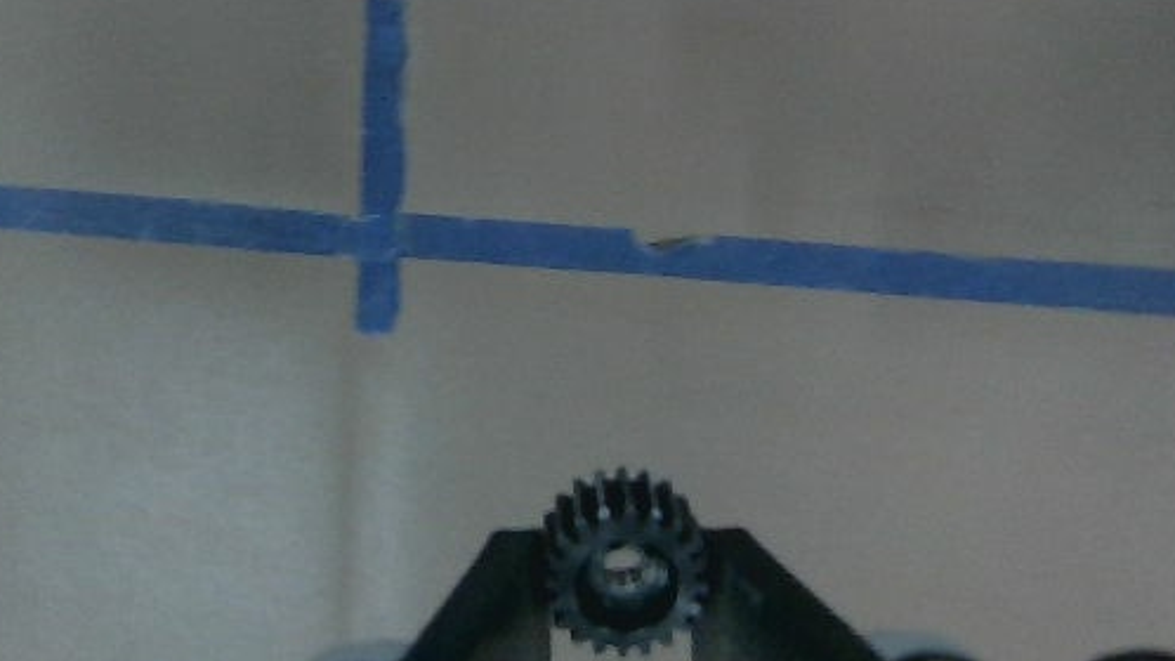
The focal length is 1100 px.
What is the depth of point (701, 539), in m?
0.147
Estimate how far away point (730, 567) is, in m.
0.135
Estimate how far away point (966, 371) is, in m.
0.235
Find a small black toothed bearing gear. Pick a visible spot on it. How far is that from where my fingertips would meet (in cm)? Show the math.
Where the fingertips would meet: at (616, 586), depth ≈ 16.0 cm
Small black toothed bearing gear: at (628, 586), depth ≈ 14.6 cm
Ahead = object depth − fingertip depth = 14.6 − 16.0 = -1.4 cm
Right of the fingertips ≈ 0.1 cm
Down from the fingertips ≈ -0.5 cm
Distance = √(ahead² + right² + down²) = √((-1.4)² + 0.1² + (-0.5)²) = 1.5 cm
